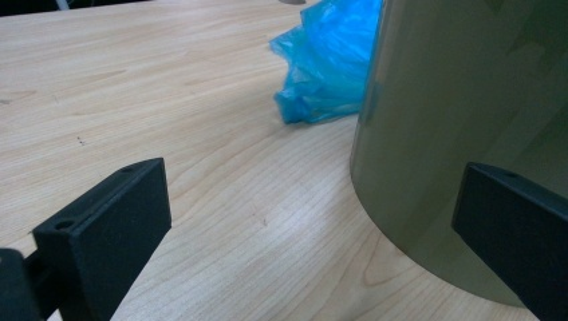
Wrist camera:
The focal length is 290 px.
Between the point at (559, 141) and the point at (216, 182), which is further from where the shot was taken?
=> point at (216, 182)
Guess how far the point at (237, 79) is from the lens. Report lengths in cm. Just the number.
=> 28
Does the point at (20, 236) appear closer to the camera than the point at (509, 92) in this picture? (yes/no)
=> No.
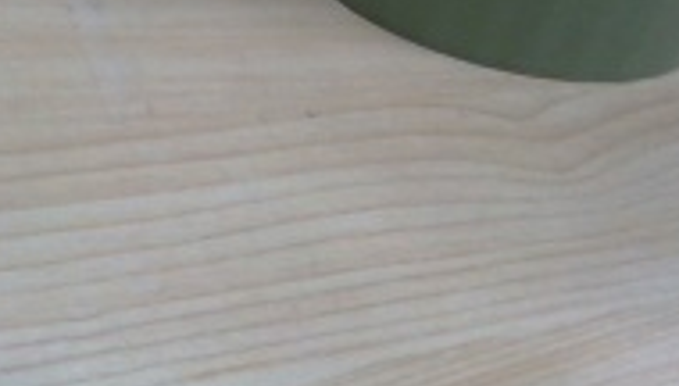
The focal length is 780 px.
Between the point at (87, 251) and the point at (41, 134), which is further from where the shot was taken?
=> point at (41, 134)
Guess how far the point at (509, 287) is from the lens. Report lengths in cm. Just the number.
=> 19
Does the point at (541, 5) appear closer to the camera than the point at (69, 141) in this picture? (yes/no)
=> No.
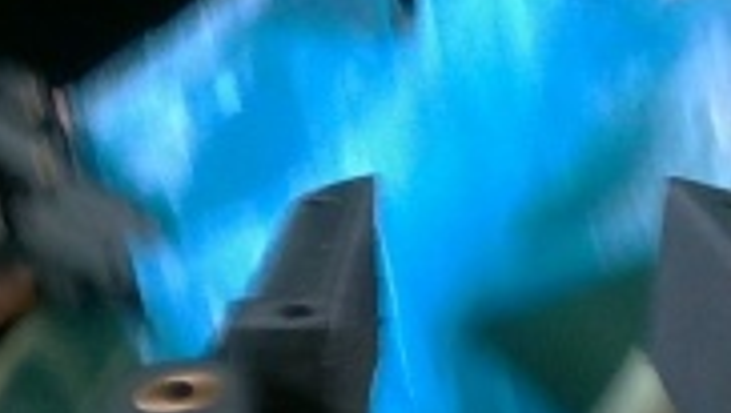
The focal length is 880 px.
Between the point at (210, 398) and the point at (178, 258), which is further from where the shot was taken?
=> point at (178, 258)
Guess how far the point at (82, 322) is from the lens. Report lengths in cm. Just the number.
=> 28
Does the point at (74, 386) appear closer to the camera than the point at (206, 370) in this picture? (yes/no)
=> No.
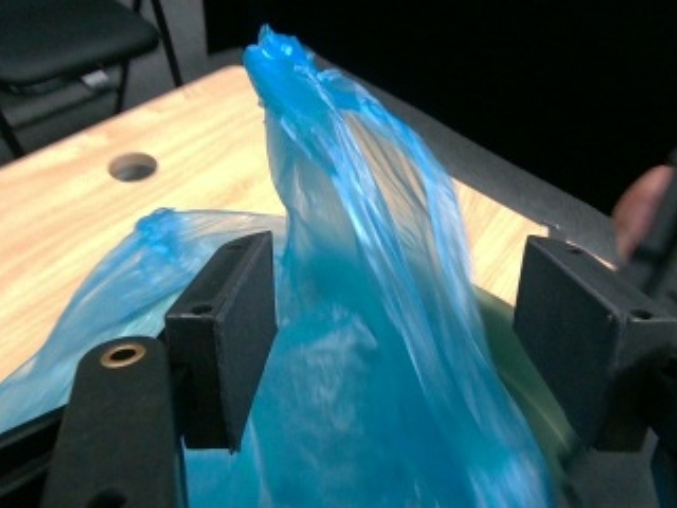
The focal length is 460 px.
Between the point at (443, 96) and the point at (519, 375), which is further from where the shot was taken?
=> point at (443, 96)
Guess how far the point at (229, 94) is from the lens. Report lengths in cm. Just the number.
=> 62
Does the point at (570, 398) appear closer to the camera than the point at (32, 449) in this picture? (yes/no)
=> No.
